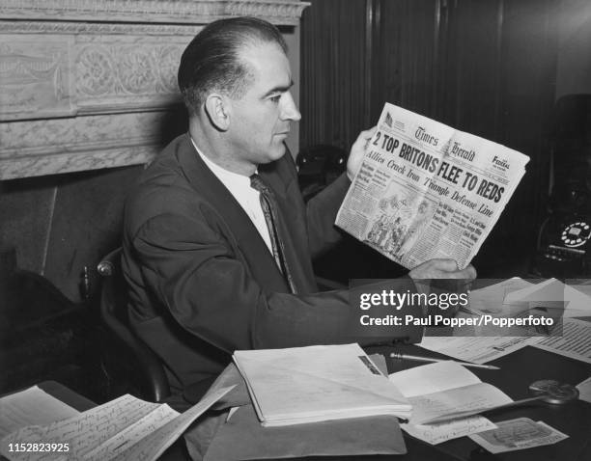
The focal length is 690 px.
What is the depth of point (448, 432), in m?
1.054
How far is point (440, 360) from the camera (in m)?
1.306
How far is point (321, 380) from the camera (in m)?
1.089
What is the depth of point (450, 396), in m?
1.141
